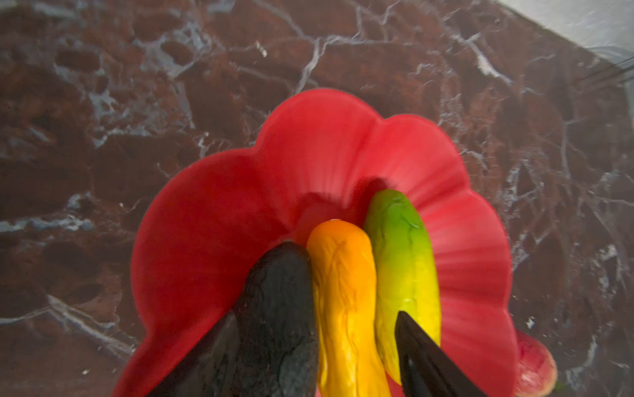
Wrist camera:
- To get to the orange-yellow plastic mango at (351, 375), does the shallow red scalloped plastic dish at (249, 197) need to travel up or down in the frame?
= down
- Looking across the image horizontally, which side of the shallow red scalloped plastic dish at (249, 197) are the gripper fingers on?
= right
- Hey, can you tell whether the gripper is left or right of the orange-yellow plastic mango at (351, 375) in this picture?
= left
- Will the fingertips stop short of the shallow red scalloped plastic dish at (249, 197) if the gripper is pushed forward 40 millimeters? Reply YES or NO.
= YES
